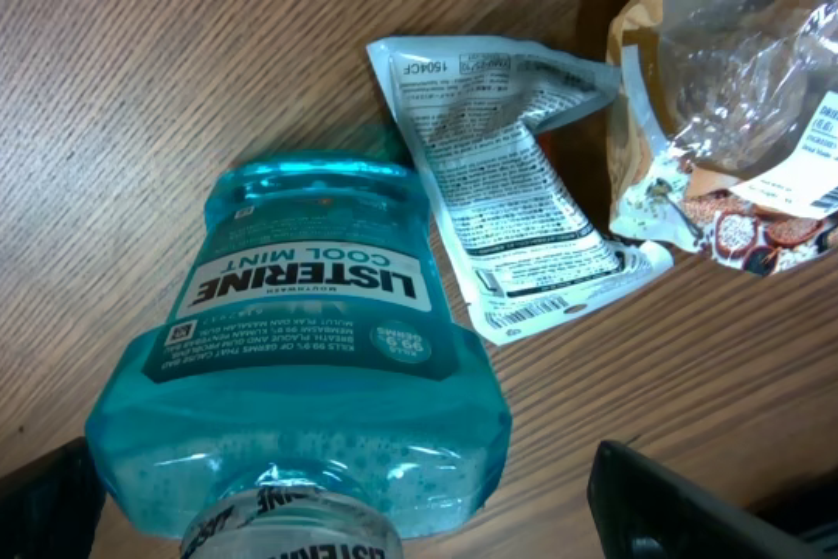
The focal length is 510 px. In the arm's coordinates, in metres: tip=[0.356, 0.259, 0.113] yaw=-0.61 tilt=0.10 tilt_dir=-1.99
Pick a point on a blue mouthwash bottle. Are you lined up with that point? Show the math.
Blue mouthwash bottle: at (298, 424)
Spot straight below the gripper: (343, 208)
Error right in the image ≈ -0.008 m
Error up in the image ≈ 0.021 m (measured in the arm's xy plane; from this camera angle, the point appears below the landing spot)
Image right, in the arm's axes = (cos(yaw), sin(yaw)) = (cos(-0.61), sin(-0.61)) = (0.820, -0.573)
Image up, in the arm's axes = (-sin(yaw), cos(yaw)) = (0.573, 0.820)
Move = error right × image right + error up × image up = -0.008 × (0.820, -0.573) + 0.021 × (0.573, 0.820) = (0.005, 0.022) m
Target = tip + move = (0.356, 0.259) + (0.005, 0.022) = (0.361, 0.281) m
Length of the move = √(0.005² + 0.022²) = 0.023 m
Lined up (within 0.02 m)? 0.023 ≥ 0.02, so no
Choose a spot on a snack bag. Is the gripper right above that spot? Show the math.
Snack bag: at (481, 92)
Spot straight below the gripper: (343, 208)
Error right in the image ≈ 0.043 m
Error up in the image ≈ 0.050 m
Image right, in the arm's axes = (cos(yaw), sin(yaw)) = (cos(-0.61), sin(-0.61)) = (0.820, -0.573)
Image up, in the arm's axes = (-sin(yaw), cos(yaw)) = (0.573, 0.820)
Move = error right × image right + error up × image up = 0.043 × (0.820, -0.573) + 0.050 × (0.573, 0.820) = (0.064, 0.016) m
Target = tip + move = (0.356, 0.259) + (0.064, 0.016) = (0.420, 0.275) m
Length of the move = √(0.064² + 0.016²) = 0.066 m
Lined up (within 0.02 m)? 0.066 ≥ 0.02, so no
